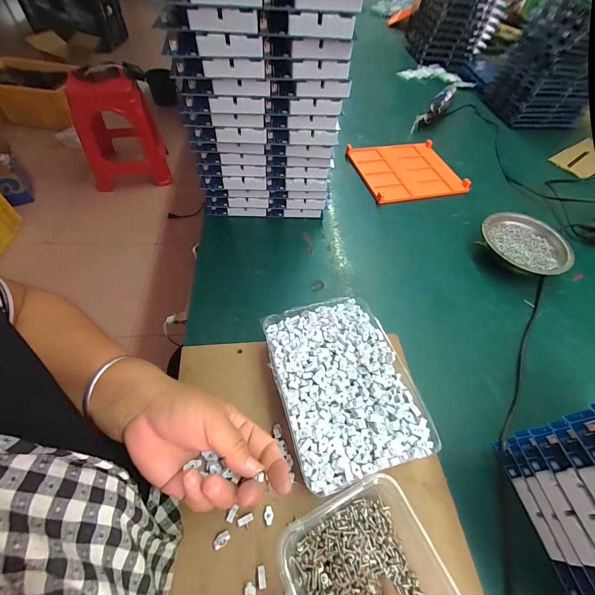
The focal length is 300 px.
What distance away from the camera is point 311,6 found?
10.35 inches

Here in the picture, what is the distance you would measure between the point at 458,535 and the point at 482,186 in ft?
1.893

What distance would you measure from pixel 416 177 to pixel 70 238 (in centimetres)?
180.7

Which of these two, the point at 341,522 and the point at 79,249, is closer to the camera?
the point at 341,522

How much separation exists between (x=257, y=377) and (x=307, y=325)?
83 mm

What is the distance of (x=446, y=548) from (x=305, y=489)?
0.133 m

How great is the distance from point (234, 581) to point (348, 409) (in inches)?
6.42

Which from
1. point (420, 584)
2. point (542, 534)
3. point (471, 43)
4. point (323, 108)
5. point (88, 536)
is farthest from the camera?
point (471, 43)

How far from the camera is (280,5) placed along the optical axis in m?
0.264

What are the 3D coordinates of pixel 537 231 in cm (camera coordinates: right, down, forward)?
(38.7, -10.6, 48.0)

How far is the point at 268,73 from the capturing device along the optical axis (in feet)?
1.049

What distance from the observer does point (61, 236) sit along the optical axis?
5.328 ft

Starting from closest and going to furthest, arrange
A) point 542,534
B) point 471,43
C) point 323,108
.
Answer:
point 542,534
point 323,108
point 471,43

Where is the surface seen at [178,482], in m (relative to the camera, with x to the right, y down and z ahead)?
(-0.092, 0.144, 0.231)

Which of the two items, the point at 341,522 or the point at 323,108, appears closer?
the point at 341,522

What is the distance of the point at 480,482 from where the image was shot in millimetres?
301

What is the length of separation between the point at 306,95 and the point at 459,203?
0.364 m

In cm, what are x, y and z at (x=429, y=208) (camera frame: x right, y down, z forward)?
(24.0, -16.2, 54.2)

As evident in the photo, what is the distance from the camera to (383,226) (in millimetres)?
504

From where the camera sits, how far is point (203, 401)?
0.776 ft

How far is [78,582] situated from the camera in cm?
14.8

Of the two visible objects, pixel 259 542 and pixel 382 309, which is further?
pixel 382 309

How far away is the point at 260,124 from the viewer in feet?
1.214
